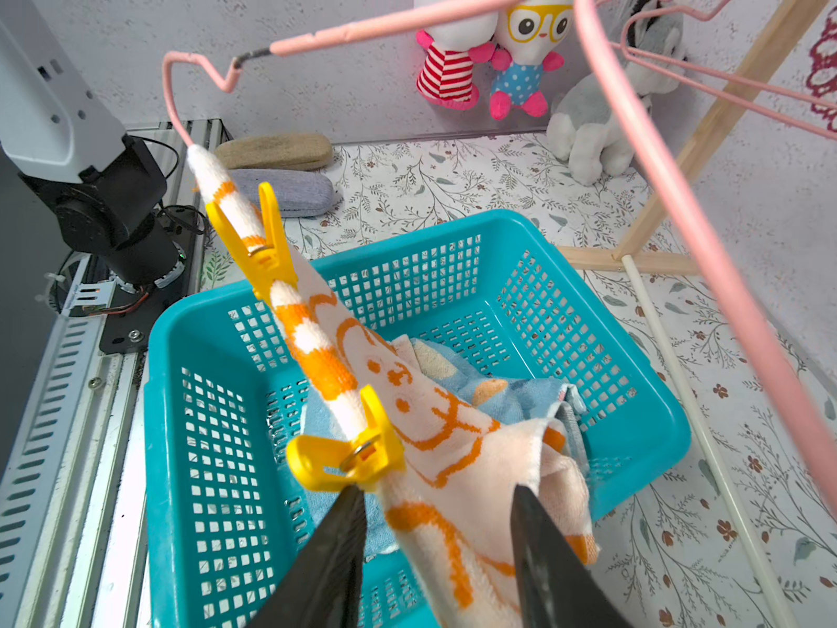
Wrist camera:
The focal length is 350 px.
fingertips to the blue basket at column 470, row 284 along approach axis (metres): 0.323
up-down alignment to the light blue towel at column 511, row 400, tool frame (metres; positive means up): -0.101
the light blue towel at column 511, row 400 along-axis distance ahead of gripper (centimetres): 16.1
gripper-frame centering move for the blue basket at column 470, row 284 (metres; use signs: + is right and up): 0.036, -0.076
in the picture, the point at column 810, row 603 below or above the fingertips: below
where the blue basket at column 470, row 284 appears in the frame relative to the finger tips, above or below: above
